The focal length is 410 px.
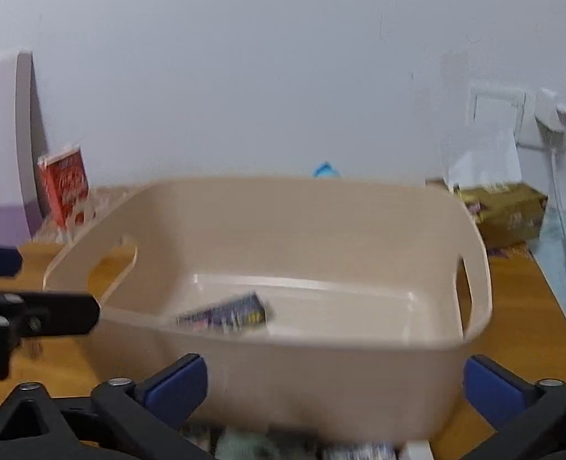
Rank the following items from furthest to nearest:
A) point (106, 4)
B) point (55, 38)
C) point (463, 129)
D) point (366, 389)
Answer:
point (55, 38), point (106, 4), point (463, 129), point (366, 389)

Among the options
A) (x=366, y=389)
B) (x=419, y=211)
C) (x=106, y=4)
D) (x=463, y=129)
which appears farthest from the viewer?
(x=106, y=4)

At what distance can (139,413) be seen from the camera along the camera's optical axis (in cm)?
7.6

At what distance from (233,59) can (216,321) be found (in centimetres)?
42.5

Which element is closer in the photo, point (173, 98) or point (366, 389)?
point (366, 389)

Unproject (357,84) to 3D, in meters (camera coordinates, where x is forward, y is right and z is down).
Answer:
(0.588, 0.107, -0.219)

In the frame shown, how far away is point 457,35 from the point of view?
0.52 m

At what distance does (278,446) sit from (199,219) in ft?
0.83

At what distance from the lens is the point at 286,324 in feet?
1.23

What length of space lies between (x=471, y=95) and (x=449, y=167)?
0.17 meters

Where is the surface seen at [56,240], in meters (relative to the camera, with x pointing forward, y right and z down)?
(0.575, -0.353, 0.010)

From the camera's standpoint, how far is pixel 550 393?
0.244 ft

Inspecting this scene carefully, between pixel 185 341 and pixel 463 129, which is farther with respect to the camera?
pixel 463 129

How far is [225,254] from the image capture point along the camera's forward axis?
1.408 feet

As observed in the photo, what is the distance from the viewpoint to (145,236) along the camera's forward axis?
39.4 cm

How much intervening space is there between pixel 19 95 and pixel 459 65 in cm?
78.2

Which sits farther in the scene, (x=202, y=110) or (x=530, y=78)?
(x=202, y=110)

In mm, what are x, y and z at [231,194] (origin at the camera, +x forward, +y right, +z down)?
(398, -49, -35)

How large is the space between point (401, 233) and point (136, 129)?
53.3 cm

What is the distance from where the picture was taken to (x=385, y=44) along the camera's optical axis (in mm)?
550

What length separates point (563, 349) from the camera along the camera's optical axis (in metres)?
0.31

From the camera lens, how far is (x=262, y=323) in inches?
14.77

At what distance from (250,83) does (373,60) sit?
7.55 inches
